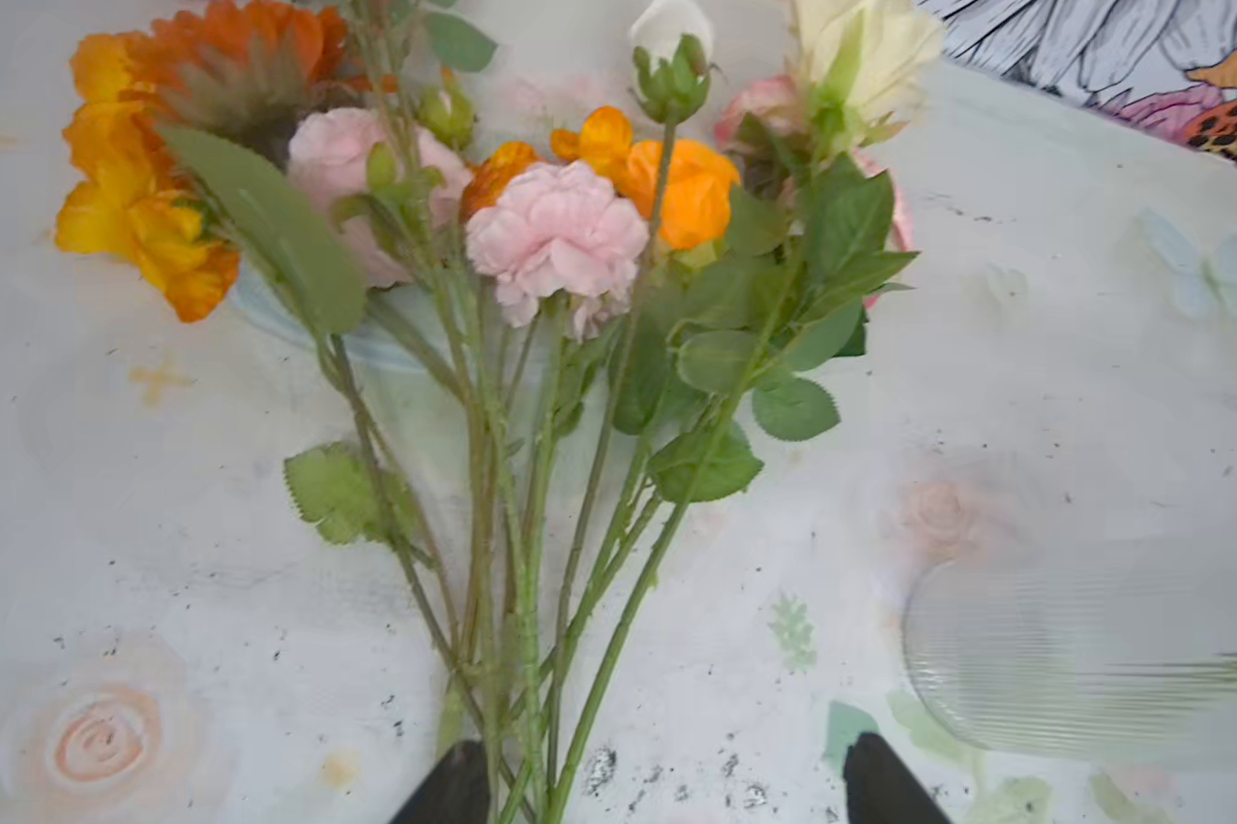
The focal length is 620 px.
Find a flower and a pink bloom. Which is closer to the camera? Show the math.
Flower: at (59, 820), depth ~ 21.7 cm
Pink bloom: at (561, 234), depth ~ 25.9 cm
Compare the depths: 21.7 < 25.9
Closer: flower
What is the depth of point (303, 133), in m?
0.252
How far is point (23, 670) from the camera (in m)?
0.227
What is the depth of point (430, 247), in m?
0.280
